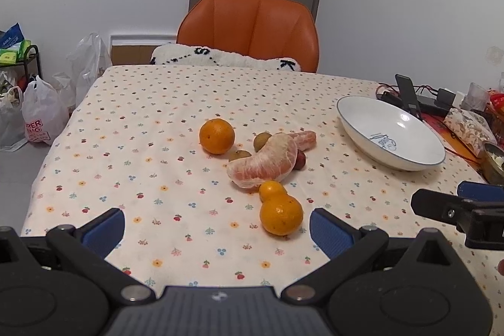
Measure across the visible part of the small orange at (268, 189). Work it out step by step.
True size ≈ 2.4 cm
Edges: (259, 194), (281, 184)
Size in pixels = sqrt((281 - 259)^2 + (194 - 184)^2) = 24 px
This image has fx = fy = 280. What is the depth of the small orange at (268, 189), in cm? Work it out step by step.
Depth = focal length * true size / size in pixels = 280 * 2.4 / 24 = 28.0 cm
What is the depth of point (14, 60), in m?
1.314
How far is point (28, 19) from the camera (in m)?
1.385
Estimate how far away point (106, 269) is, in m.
0.068
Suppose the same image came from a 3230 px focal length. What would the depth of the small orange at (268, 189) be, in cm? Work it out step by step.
Depth = focal length * true size / size in pixels = 3230 * 2.4 / 24 = 323.0 cm
